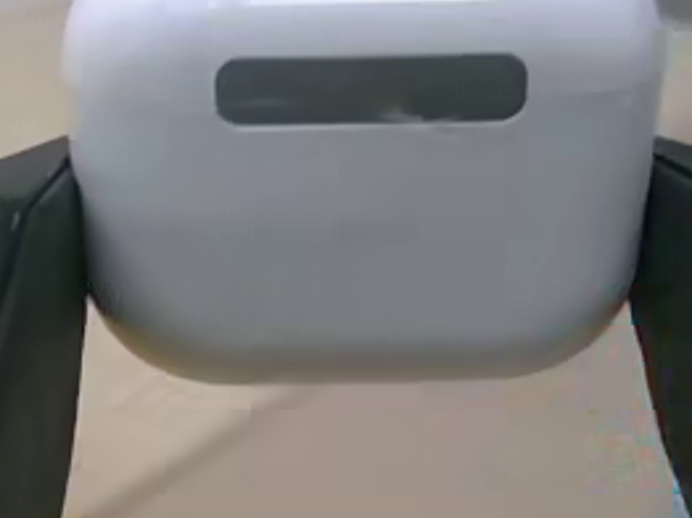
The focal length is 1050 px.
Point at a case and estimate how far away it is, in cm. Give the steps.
Location: (360, 130)
Opposite edges: (71, 146), (654, 135)
Size in the image = sqrt((654 - 71)^2 + (146 - 135)^2) = 583 px
Actual size: about 4.7 cm
Distance from the camera = focal length * actual size / size in the image = 1050 * 4.7 / 583 = 8.5 cm
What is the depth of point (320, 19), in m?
0.080
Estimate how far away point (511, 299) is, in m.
0.086
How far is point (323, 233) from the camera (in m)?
0.085
